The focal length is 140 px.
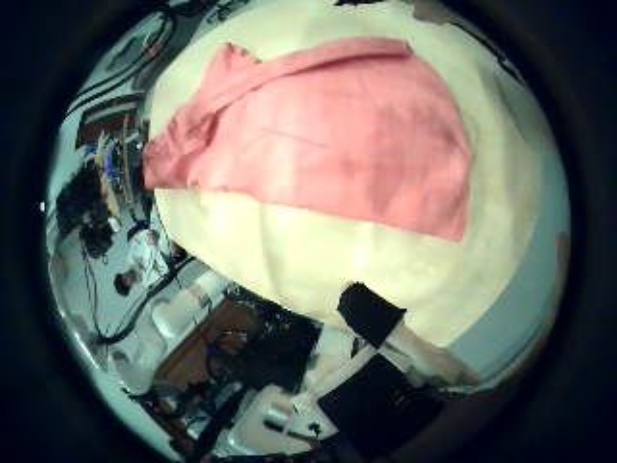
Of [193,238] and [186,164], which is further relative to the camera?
[193,238]

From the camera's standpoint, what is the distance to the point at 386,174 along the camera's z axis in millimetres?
154

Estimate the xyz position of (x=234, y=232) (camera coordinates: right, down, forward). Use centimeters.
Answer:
(-16.0, 1.2, 31.8)

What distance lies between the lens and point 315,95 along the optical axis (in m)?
0.143

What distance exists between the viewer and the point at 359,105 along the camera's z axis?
13.3 centimetres

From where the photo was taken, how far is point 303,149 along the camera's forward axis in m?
0.179

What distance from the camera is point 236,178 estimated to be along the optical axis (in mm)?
219

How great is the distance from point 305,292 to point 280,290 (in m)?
0.070

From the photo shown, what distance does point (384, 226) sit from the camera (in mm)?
188

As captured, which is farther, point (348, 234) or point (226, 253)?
point (226, 253)

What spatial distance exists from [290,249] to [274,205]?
88 millimetres

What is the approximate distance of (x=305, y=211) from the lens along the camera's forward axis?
0.745 feet

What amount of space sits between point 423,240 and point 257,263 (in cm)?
33.0

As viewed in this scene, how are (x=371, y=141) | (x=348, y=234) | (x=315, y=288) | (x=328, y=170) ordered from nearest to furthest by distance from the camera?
(x=371, y=141), (x=328, y=170), (x=348, y=234), (x=315, y=288)

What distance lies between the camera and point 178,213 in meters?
0.409

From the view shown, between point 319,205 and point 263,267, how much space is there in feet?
0.687

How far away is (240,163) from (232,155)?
21mm

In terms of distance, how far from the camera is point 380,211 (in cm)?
17.2

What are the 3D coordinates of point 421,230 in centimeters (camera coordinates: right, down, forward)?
(15.7, 0.4, 16.0)

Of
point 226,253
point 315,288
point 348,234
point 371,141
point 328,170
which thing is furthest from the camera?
point 226,253

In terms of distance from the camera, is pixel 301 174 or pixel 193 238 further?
pixel 193 238

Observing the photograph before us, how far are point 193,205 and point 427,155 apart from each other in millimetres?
508

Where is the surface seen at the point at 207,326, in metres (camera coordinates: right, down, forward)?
(-1.055, 1.095, 1.203)
